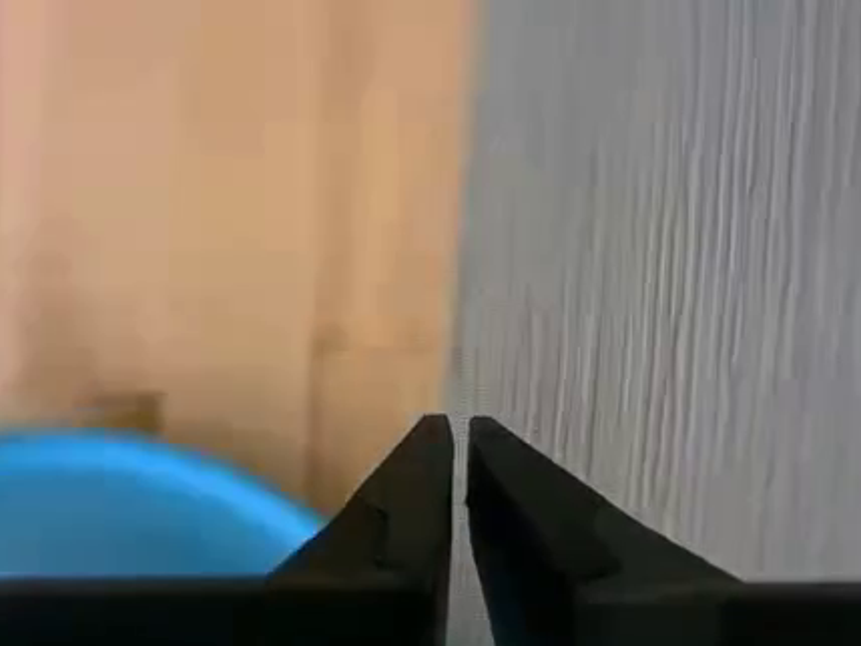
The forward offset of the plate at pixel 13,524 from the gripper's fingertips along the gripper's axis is 6.7 cm.
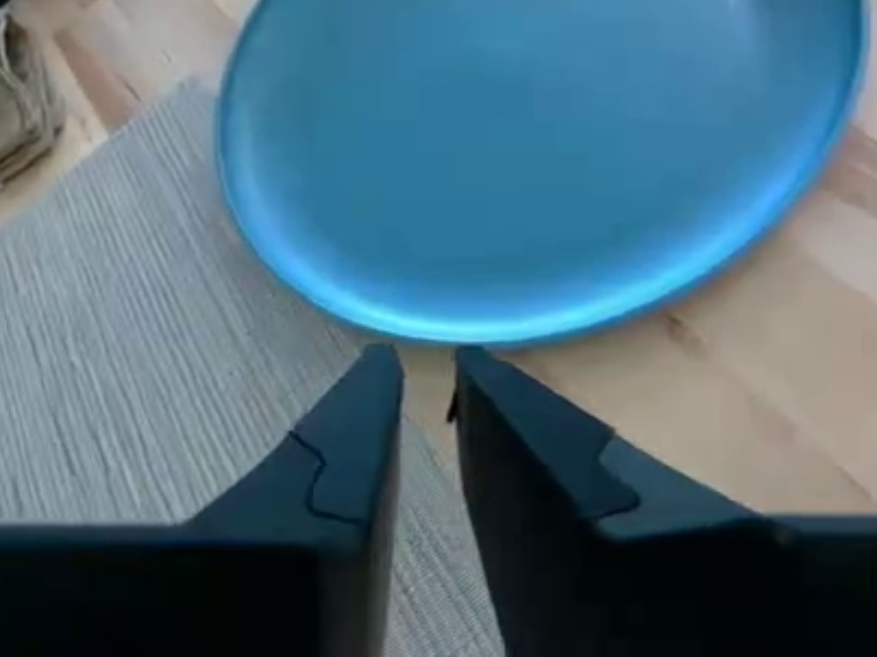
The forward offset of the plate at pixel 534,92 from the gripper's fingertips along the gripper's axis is 21.0 cm.
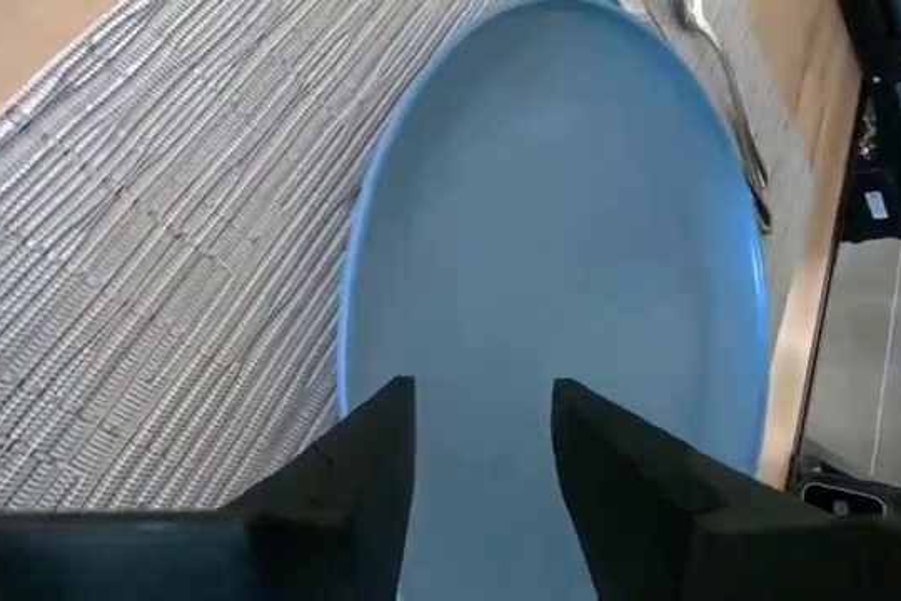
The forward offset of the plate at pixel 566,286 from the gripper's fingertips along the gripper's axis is 11.2 cm.
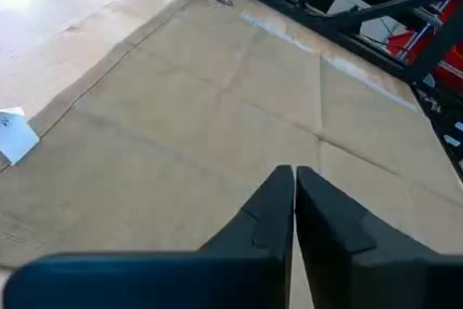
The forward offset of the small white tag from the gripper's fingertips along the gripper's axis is 8.8 cm.
